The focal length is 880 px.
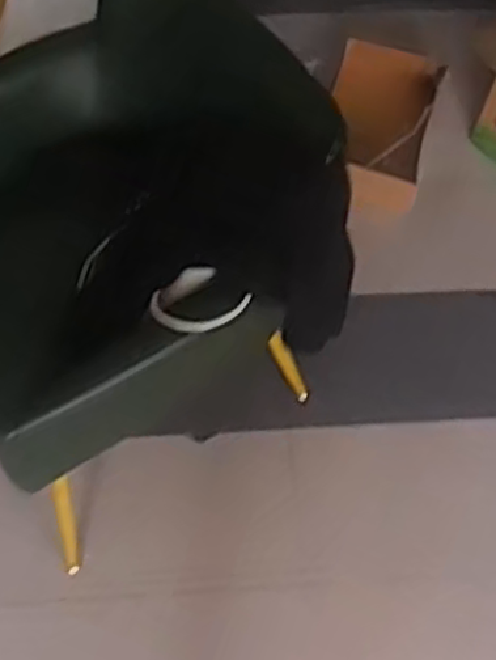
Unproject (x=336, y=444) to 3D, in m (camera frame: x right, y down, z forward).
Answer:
(0.165, 0.214, 1.669)

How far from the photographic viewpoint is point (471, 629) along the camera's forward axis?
1.564 metres

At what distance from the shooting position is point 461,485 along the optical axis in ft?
5.331

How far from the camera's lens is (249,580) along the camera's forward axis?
1.634 metres

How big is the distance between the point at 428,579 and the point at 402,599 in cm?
5.8

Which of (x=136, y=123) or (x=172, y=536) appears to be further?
(x=172, y=536)

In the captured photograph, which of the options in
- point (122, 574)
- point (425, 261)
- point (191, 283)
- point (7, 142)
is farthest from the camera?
point (425, 261)

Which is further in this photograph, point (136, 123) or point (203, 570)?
point (203, 570)

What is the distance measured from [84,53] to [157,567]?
3.025ft

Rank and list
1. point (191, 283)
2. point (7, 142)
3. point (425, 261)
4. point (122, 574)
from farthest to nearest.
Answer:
point (425, 261) > point (122, 574) > point (7, 142) > point (191, 283)

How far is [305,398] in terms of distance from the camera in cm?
181.2

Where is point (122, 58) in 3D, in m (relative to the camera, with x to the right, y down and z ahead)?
(-0.206, -0.445, 1.421)

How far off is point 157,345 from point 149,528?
0.591m

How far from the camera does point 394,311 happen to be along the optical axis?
195.5cm

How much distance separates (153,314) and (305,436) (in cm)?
58.3

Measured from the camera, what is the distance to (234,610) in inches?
63.79

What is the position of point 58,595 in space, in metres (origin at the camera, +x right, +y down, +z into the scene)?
(-0.343, 0.478, 1.590)

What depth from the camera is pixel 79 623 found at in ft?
5.186

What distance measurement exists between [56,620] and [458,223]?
1243mm

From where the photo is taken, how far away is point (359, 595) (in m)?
1.615

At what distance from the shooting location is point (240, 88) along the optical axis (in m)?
1.441

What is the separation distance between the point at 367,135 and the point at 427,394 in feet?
2.104

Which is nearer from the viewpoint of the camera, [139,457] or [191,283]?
[191,283]
